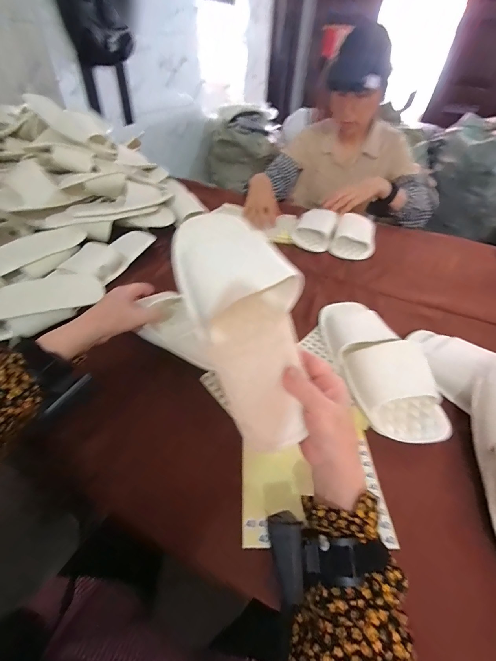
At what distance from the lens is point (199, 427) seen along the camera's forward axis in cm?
61.2

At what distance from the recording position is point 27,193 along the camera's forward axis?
0.737m

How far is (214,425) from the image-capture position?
0.622 metres

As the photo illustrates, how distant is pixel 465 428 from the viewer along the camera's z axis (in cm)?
43.6

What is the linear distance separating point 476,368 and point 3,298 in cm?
78.4

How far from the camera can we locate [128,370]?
0.513 m

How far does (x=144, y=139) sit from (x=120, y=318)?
2.620 metres

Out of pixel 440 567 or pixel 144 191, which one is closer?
pixel 440 567

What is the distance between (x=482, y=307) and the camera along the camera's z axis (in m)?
0.671

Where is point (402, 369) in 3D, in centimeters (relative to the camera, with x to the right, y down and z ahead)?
(21.9, 5.5, 42.9)

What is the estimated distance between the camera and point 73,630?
422 millimetres

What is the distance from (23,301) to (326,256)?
67.5cm

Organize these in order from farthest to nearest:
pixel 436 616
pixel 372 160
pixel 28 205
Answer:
pixel 372 160 > pixel 28 205 > pixel 436 616

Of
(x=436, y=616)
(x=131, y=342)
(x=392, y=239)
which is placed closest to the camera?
(x=436, y=616)

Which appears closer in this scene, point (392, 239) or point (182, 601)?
point (182, 601)

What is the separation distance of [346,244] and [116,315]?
25.07 inches

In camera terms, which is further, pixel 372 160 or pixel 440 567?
pixel 372 160

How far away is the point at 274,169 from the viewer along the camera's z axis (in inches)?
42.43

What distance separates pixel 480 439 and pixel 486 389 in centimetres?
7.4

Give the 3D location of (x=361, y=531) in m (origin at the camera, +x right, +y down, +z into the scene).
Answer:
(0.101, 0.179, 0.271)

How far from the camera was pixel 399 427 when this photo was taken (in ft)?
1.343

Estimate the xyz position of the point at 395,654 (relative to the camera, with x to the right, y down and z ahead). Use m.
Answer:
(0.117, 0.257, 0.240)

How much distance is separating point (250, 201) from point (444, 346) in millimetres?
640
